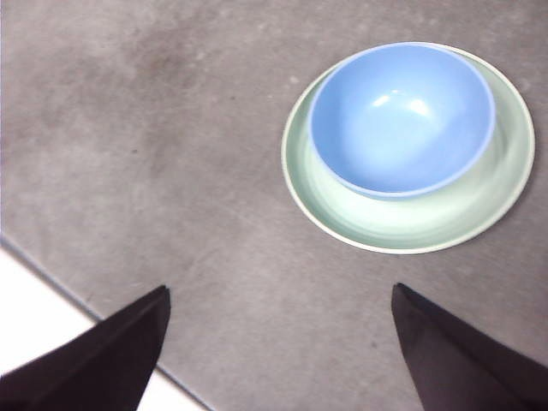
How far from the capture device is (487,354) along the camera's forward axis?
8.0cm

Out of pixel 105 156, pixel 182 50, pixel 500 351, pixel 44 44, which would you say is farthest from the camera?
pixel 44 44

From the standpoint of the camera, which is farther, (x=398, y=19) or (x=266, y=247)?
(x=398, y=19)

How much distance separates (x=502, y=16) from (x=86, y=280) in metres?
0.48

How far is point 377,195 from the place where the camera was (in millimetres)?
301

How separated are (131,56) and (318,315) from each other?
1.257 ft

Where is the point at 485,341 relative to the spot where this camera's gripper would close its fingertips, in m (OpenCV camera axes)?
(0.044, 0.001, -0.038)

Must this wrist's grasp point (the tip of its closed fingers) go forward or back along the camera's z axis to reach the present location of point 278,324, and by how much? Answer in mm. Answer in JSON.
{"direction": "forward", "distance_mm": 196}

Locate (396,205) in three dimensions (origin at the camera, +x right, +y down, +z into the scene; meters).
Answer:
(0.099, 0.001, 0.328)

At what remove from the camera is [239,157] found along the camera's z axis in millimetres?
388

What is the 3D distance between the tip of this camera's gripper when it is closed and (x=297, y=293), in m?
0.21

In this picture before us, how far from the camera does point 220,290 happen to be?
1.124ft

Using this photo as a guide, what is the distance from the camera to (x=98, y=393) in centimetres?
8.3

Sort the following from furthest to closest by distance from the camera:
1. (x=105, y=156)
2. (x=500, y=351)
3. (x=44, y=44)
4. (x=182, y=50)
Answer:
1. (x=44, y=44)
2. (x=182, y=50)
3. (x=105, y=156)
4. (x=500, y=351)

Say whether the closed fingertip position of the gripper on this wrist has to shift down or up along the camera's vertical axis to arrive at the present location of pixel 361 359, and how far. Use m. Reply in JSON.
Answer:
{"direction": "down", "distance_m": 0.088}

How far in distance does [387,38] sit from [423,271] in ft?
0.79

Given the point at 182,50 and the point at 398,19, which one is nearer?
the point at 398,19

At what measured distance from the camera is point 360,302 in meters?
0.31

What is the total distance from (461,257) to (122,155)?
13.81 inches

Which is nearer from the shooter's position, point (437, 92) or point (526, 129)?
point (526, 129)

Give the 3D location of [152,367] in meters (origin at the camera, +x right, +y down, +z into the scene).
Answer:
(-0.036, 0.046, 0.110)

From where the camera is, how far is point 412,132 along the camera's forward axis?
351 mm

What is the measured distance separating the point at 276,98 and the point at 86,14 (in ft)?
1.08

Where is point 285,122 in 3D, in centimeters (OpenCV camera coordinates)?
(0.5, -8.3, 39.0)

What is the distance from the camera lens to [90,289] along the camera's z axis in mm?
376

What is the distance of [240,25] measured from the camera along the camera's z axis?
45.2cm

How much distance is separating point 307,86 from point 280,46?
0.212 ft
